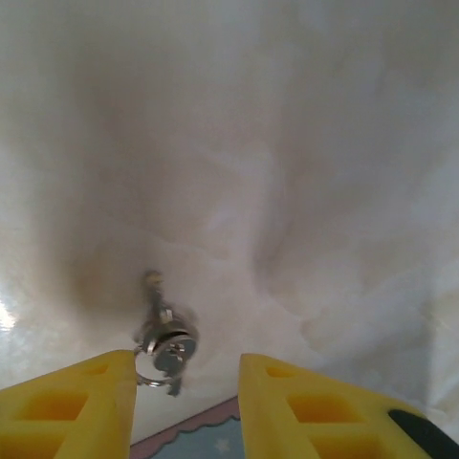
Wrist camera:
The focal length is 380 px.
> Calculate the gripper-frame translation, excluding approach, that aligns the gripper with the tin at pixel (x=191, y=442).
0.001 m to the right; 0.052 m down
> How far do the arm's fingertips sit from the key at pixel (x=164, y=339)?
0.014 m
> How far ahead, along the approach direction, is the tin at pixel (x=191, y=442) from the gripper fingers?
0.016 m
